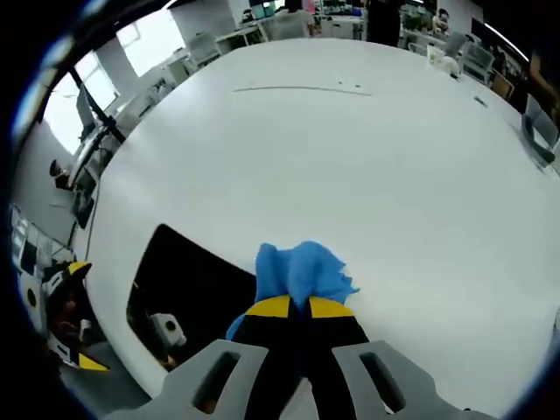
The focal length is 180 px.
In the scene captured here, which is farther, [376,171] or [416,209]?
[376,171]

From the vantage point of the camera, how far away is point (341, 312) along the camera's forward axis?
3.33 inches

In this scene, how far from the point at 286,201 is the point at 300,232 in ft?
0.119

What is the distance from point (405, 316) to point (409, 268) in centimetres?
4.4

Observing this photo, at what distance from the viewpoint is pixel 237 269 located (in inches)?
6.18

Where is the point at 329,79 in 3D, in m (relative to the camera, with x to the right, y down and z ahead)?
(0.079, -0.277, 0.302)

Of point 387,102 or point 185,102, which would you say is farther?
point 185,102

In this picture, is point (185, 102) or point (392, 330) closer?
point (392, 330)

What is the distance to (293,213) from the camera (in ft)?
0.587

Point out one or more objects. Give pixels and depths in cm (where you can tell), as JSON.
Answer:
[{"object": "mirror", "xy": [188, 284]}, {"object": "big round white table", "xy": [351, 158], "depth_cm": 19.7}]

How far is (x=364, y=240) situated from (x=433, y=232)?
0.254 feet

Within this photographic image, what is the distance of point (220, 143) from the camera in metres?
0.251

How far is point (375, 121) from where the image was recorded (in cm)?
22.2

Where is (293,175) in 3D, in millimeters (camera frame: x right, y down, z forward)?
(3, -41, 199)

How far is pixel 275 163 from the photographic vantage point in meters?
0.212

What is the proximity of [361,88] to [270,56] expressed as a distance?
0.411m

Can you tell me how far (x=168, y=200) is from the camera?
22.0cm

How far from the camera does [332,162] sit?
0.199 meters
